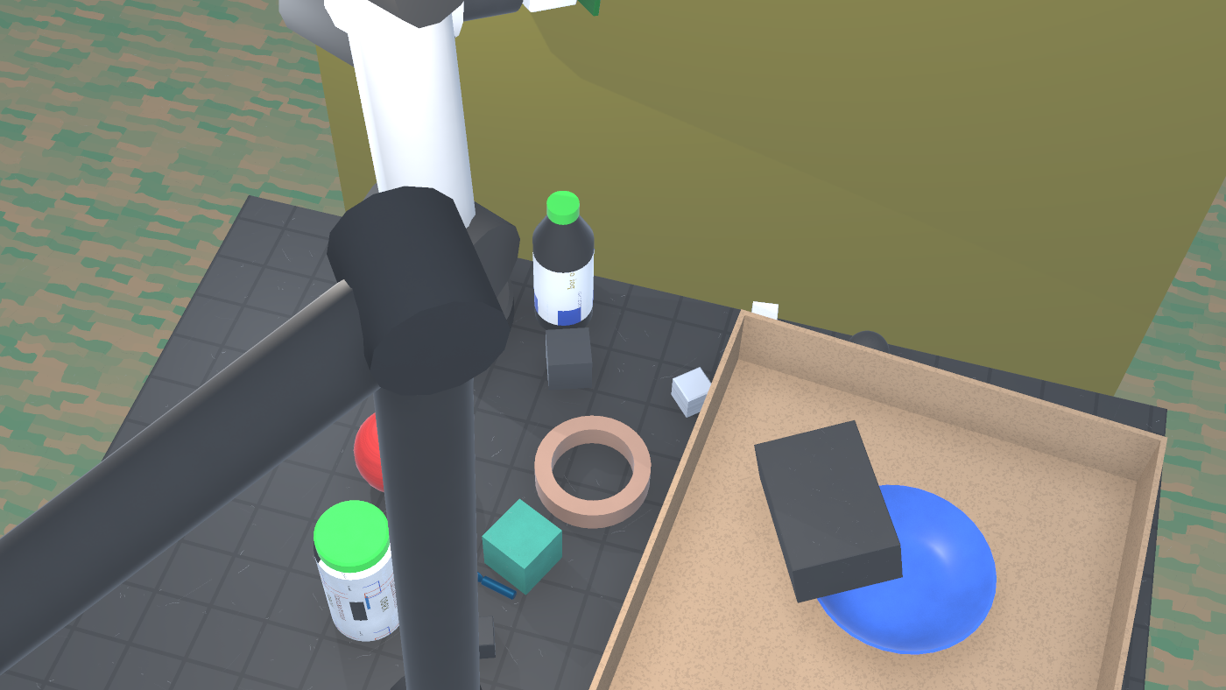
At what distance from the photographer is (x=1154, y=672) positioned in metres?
2.040

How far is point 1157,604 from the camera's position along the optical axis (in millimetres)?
2098

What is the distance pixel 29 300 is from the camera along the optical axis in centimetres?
235.5

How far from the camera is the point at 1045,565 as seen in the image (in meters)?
1.393

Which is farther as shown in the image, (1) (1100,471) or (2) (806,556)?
(1) (1100,471)

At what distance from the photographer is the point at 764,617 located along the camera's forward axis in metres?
1.357

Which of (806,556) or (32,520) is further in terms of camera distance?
(806,556)

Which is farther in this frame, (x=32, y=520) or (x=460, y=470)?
(x=460, y=470)

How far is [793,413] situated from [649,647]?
0.921 feet

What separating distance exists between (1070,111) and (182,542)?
93.7 centimetres

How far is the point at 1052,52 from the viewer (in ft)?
4.828

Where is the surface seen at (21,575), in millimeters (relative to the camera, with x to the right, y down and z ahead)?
(-259, 101, 681)

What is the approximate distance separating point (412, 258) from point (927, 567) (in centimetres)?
83.3

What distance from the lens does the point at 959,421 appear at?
147.0cm

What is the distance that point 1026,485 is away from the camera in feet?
4.727

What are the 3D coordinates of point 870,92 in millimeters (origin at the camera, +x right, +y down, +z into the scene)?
(261, -256, 1574)

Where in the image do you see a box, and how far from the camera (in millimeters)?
(828, 511), 1315 millimeters

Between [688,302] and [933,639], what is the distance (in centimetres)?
42.4
